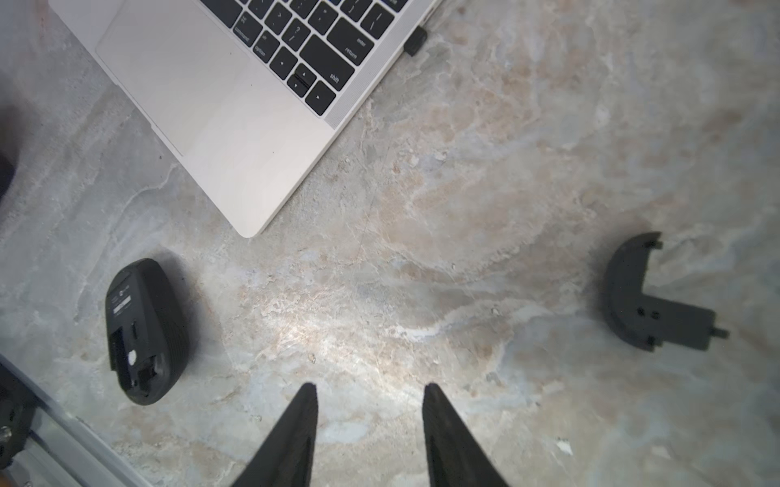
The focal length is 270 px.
Nudging the laptop so it sits nearer the image's vertical centre line means moving it which way, left or right?
Answer:
right
To get the laptop out of the picture by the shortest sideways route, do I slide it right or left?
Answer:
left
